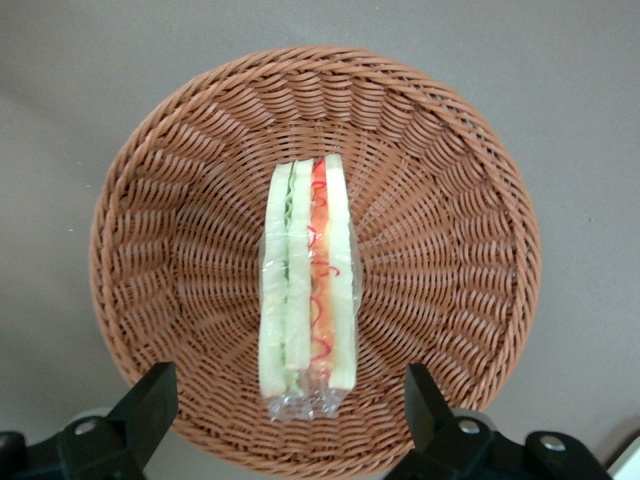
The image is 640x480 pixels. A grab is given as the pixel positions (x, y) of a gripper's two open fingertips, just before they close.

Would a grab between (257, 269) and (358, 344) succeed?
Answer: No

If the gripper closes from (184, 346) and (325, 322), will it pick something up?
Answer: No

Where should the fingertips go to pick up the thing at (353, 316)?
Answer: [[247, 315], [373, 294]]

